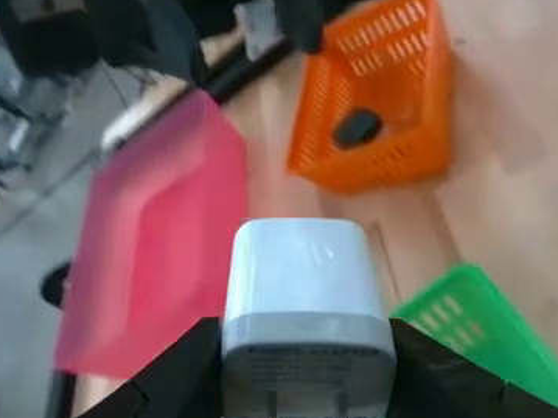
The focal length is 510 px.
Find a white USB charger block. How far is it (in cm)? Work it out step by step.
Location: (308, 319)
Endpoints: (219, 355), (395, 355)
Size in the image = 395 − 219 = 176 px
True size ≈ 3.0 cm
Distance = focal length × true size ÷ size in the image = 510 × 3.0 ÷ 176 = 8.7 cm
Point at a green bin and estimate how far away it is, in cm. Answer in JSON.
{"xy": [485, 350], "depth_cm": 26.8}
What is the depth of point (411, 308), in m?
0.251
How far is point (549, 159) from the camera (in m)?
0.300
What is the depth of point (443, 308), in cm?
25.4
